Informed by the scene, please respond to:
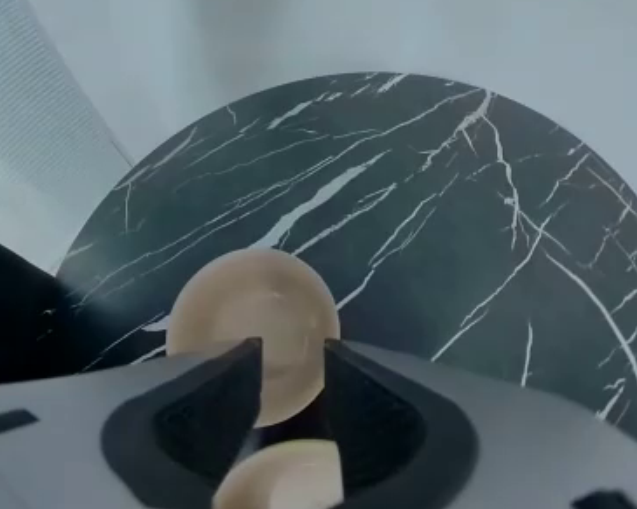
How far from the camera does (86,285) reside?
245mm

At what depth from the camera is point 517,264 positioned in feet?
0.73

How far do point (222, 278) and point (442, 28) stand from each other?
44.0cm

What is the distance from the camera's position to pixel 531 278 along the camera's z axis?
217 mm

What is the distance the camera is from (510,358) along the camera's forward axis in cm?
19.2

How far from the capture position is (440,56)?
0.32 m

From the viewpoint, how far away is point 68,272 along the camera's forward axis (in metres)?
0.25

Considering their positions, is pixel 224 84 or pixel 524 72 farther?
pixel 224 84

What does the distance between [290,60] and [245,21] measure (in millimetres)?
121

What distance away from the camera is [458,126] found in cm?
30.6

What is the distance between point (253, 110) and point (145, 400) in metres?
0.39

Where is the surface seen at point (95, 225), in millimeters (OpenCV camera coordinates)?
(-297, -28, 280)

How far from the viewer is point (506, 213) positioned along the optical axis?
0.25 meters

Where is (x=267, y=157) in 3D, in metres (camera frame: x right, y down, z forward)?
(-0.062, -0.119, 0.304)

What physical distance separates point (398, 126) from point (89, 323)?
43.8cm

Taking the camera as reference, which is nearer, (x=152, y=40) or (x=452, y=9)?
(x=452, y=9)
